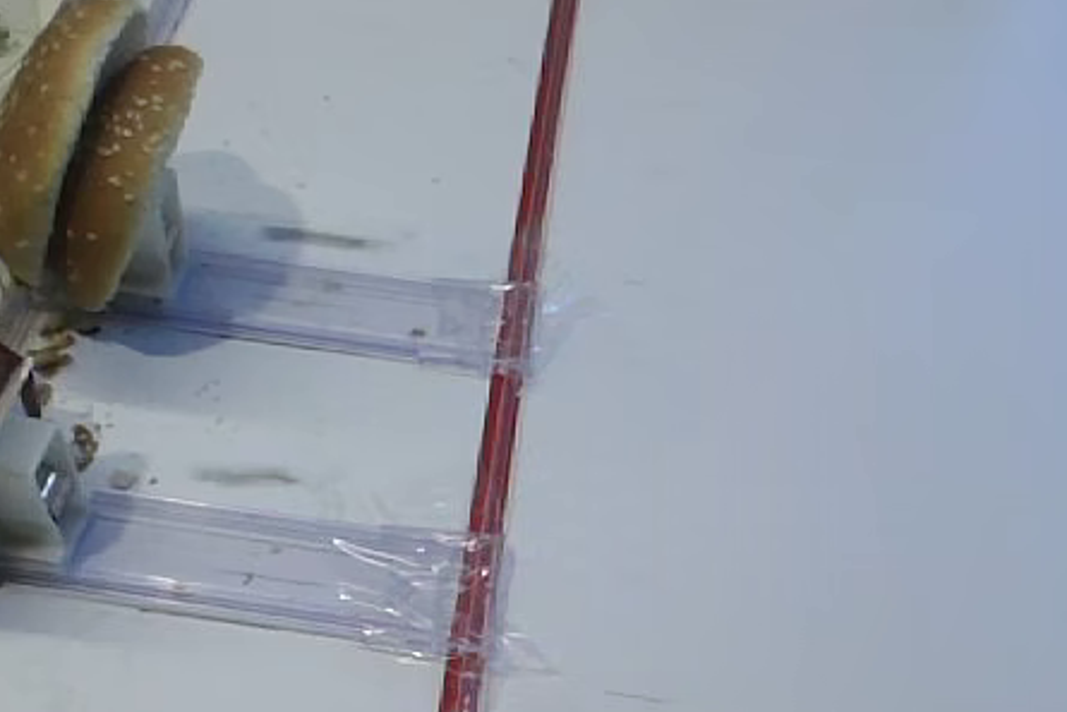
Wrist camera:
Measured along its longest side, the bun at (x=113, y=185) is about 0.08 m.
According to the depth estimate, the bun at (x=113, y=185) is 0.33 m from the camera.
